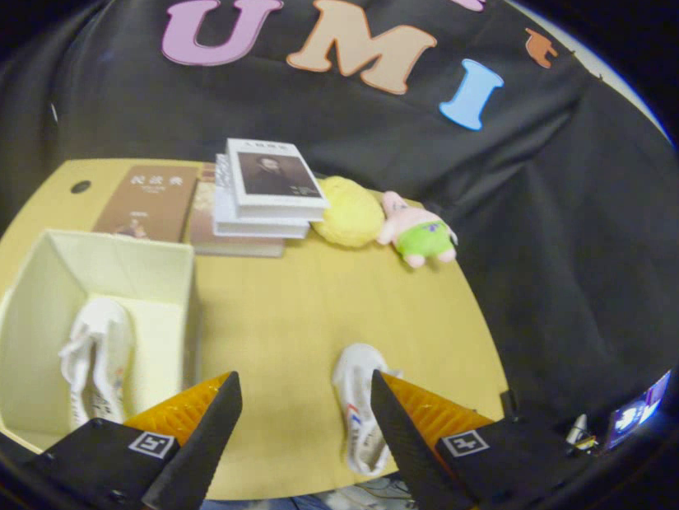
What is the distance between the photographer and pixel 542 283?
2.607ft

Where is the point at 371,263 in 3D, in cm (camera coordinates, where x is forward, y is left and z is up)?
(59.0, -7.1, -2.0)

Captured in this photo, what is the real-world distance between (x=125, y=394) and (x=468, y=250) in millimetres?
1283

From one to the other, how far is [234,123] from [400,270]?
2.194ft

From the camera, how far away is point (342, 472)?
267 mm

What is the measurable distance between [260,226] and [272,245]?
0.046 meters

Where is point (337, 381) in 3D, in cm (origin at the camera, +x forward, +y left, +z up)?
(35.3, 0.0, -20.9)

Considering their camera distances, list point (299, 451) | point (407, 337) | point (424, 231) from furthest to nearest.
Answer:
point (424, 231) → point (407, 337) → point (299, 451)

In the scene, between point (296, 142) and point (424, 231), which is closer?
point (424, 231)

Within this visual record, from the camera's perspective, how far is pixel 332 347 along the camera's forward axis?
0.414m

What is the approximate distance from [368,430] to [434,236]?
479mm

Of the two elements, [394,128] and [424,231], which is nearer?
[424,231]

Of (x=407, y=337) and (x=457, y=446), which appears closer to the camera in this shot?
(x=457, y=446)

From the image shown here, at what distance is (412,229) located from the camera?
24.11 inches

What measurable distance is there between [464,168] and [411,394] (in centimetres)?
100.0

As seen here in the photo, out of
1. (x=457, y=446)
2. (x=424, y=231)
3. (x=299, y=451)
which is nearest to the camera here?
(x=457, y=446)

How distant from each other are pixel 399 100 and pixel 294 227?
58.9 centimetres

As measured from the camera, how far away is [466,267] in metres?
1.135

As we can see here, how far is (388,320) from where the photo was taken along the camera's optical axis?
50.0 centimetres

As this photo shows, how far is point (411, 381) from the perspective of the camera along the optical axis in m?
0.425

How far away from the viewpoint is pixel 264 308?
0.411 meters

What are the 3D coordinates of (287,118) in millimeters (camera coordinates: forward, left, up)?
(696, 141, 470)

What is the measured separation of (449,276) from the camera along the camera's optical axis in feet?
2.264
